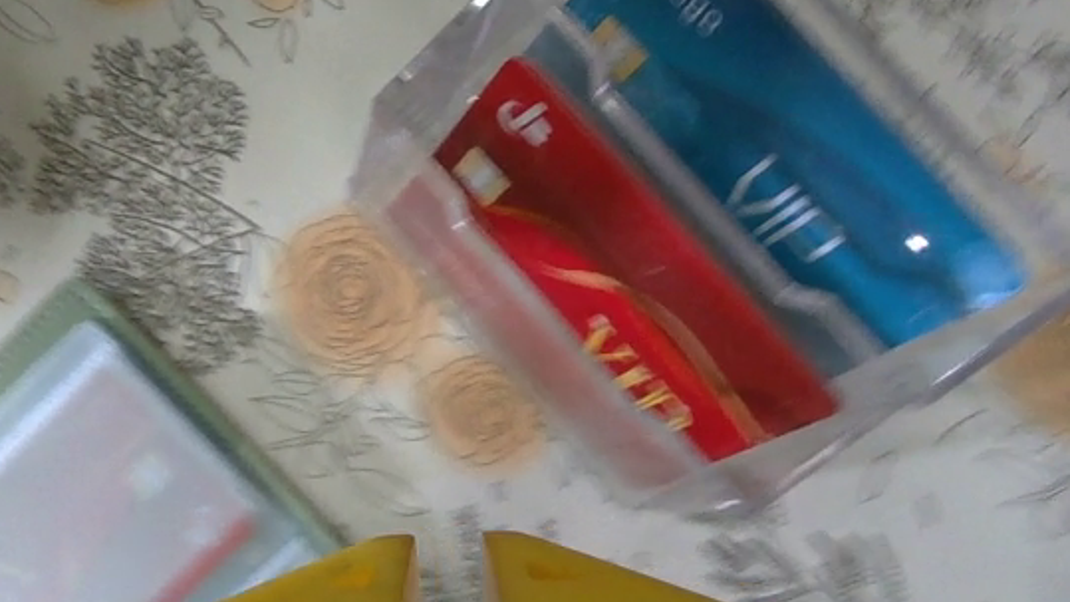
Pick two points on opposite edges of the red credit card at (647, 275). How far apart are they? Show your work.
Physical size ≈ 8.6 cm
Endpoints: (475, 103), (798, 426)
Size in the image = √((798 - 475)² + (426 - 103)²) = 457 px
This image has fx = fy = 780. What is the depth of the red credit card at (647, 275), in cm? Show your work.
Depth = focal length · physical size / size in the image = 780 · 8.6 / 457 = 14.7 cm
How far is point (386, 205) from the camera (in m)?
0.184
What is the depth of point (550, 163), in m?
0.147
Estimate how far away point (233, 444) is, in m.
0.192
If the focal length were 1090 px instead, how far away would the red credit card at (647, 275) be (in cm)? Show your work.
Depth = focal length · physical size / size in the image = 1090 · 8.6 / 457 = 20.5 cm
